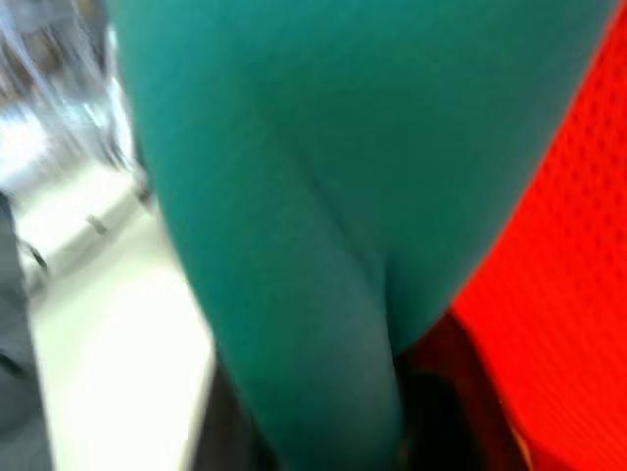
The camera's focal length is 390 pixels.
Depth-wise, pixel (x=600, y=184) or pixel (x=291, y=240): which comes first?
pixel (x=291, y=240)
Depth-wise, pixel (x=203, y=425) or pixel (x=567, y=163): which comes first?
pixel (x=203, y=425)
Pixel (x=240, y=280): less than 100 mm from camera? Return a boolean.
true
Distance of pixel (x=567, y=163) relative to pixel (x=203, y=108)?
113 mm
